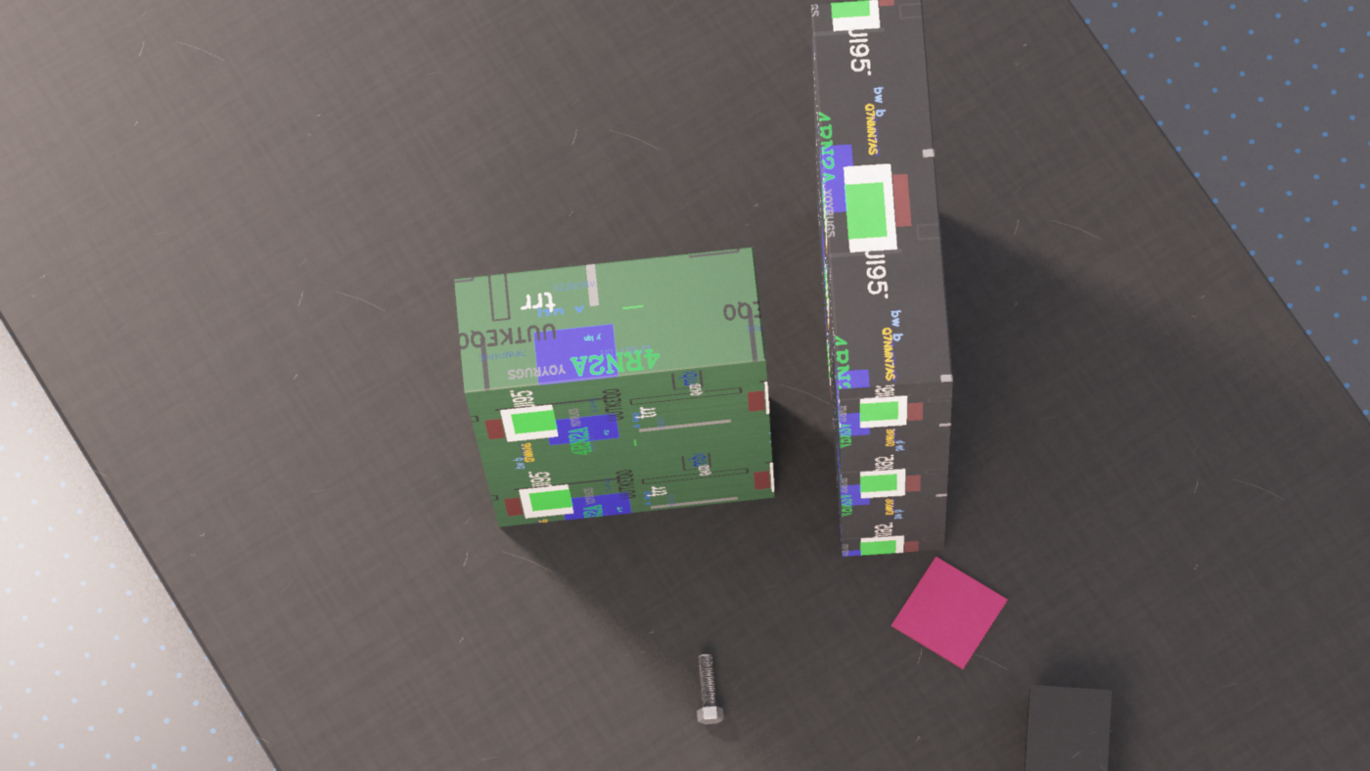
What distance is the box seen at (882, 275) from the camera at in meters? 2.38 m.
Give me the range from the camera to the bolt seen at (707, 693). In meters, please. 2.61 m.
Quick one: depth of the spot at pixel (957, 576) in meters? 2.63 m.
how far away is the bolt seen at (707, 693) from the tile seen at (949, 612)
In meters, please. 0.14 m.
